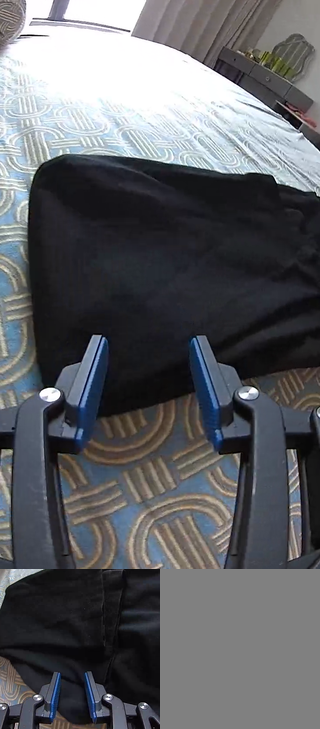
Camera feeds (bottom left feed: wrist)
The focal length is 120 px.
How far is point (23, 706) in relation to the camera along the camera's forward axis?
6.7 centimetres

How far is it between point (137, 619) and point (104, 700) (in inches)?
3.72

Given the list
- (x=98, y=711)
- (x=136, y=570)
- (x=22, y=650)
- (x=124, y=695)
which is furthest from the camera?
(x=22, y=650)

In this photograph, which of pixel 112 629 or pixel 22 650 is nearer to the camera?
pixel 112 629

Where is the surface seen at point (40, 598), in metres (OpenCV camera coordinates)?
(-0.071, -0.090, 0.191)

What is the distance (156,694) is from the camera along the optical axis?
0.10 meters

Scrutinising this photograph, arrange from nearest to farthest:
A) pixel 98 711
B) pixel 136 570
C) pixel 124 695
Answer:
pixel 98 711, pixel 124 695, pixel 136 570

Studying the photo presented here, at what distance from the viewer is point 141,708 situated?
0.07 meters

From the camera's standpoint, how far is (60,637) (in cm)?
15.6

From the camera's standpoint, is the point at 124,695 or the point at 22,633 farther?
the point at 22,633

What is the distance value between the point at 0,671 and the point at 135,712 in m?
0.25

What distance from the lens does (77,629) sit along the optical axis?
0.486 feet

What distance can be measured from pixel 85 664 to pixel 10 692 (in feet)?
0.49

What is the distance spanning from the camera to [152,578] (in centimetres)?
12.1

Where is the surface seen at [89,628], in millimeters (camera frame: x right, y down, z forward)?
(11, -25, 142)

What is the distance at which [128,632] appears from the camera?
0.399 feet

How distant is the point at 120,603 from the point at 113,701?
4.41 inches

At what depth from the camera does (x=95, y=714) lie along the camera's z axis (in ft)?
0.23

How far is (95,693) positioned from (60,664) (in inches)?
2.93

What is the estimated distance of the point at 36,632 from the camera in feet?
0.57

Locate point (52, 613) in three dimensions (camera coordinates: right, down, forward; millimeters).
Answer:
(-41, -53, 172)

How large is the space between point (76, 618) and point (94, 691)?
0.10 metres
